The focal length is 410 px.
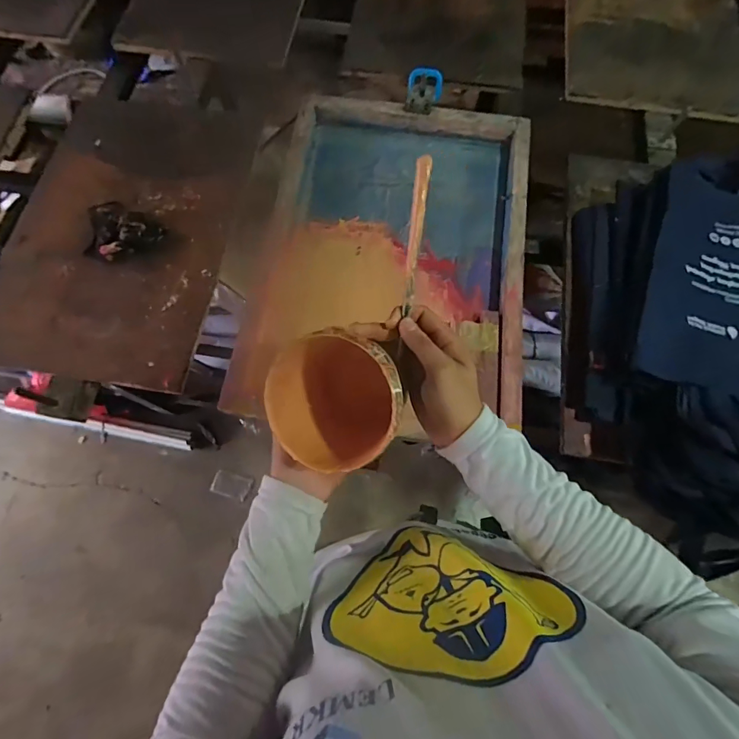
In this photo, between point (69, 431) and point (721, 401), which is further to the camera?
point (69, 431)

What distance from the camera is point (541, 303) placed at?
1440 millimetres

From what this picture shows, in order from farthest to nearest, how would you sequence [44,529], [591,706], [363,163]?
1. [44,529]
2. [363,163]
3. [591,706]

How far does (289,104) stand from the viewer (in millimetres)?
961

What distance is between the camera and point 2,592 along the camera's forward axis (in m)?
1.359

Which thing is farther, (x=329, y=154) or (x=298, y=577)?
(x=329, y=154)

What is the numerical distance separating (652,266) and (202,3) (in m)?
1.253

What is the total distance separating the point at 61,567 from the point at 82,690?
388 mm

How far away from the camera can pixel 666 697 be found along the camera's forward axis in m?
0.201

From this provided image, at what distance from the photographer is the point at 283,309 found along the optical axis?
0.721 meters

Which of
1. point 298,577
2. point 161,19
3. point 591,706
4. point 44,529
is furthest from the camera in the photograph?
point 44,529

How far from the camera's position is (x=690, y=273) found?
678 millimetres

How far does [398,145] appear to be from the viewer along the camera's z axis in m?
0.840

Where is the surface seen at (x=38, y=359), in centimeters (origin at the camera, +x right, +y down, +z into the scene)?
(-56.0, -1.8, 68.7)

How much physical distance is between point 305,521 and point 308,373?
0.536 ft

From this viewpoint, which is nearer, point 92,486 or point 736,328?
point 736,328

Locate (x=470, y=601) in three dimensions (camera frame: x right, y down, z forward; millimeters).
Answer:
(76, 176, 309)

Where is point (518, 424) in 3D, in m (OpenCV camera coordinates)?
(0.218, 0.080, 0.596)

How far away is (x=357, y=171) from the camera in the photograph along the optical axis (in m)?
0.821

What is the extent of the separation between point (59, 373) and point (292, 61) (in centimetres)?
89.4

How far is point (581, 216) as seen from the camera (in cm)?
74.8

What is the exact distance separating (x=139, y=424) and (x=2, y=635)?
76.5 cm

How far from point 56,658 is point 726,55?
98.24 inches
